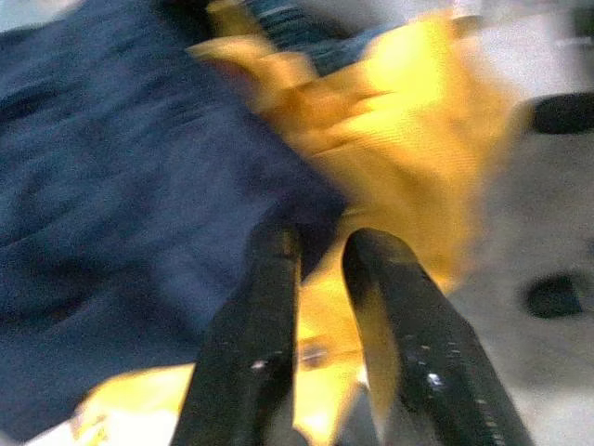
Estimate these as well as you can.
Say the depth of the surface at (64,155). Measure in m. 0.126 m
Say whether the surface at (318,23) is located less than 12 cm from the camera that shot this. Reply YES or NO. NO
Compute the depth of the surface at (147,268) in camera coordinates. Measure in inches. 4.6 in
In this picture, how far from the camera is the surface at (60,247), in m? 0.118 m
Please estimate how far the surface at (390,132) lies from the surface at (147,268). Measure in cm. 9.7 cm
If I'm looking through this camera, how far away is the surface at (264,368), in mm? 57 mm
